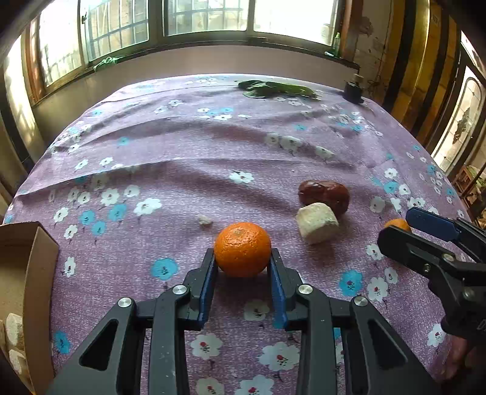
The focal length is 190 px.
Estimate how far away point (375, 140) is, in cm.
24.4
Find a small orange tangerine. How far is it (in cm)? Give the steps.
Location: (243, 244)
Opposite edges: (213, 250), (271, 250)
Apparent size = 271 - 213 = 58 px
Real size: about 3.4 cm
Distance = focal length * real size / apparent size = 190 * 3.4 / 58 = 11.1 cm
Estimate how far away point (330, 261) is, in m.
0.13
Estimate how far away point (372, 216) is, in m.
0.16
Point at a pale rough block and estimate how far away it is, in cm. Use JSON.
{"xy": [317, 222], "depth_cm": 12.6}
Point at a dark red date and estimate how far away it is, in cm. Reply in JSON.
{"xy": [323, 195], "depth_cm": 14.5}
